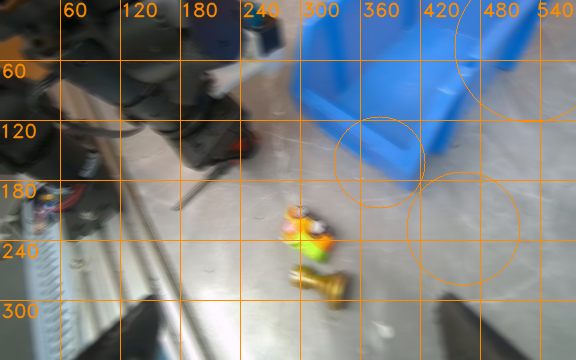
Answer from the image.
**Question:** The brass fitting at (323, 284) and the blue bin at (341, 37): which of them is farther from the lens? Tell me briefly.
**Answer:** The blue bin, by depth.

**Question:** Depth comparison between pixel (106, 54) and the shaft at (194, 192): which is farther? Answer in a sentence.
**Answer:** I'd go with the shaft at (194, 192).

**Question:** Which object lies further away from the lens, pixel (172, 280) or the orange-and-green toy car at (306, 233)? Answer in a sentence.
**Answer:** It's pixel (172, 280).

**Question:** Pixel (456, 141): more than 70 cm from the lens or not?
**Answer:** nope

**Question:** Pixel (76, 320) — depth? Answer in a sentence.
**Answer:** It's about 30.6 cm away.

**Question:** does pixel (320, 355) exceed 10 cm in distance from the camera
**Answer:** yep

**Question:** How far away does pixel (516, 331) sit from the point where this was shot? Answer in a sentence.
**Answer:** It's roughly 20.8 cm from the lens.

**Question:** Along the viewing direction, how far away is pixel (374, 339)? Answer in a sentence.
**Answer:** Pixel (374, 339) sits about 23.1 cm away.

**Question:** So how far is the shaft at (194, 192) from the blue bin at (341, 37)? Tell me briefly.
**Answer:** About 23.5 cm apart.

